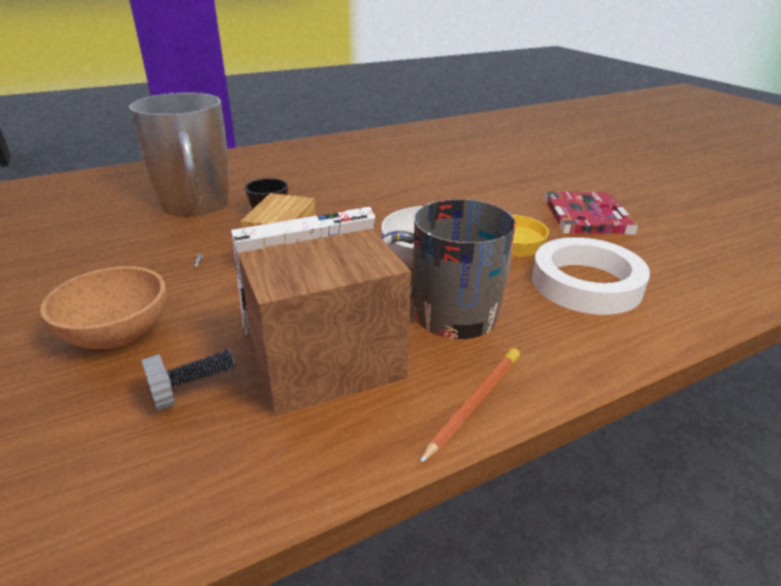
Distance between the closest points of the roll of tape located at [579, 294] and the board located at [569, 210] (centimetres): 5.8
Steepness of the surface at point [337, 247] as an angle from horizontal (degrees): 0
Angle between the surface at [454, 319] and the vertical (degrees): 4
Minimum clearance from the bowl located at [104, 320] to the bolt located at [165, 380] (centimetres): 4.4
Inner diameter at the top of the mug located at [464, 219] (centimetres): 8.0
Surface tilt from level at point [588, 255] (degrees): 90
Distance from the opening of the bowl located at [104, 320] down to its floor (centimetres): 3.4
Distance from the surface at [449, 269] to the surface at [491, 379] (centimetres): 9.0
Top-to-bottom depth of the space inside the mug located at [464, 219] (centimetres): 9.3
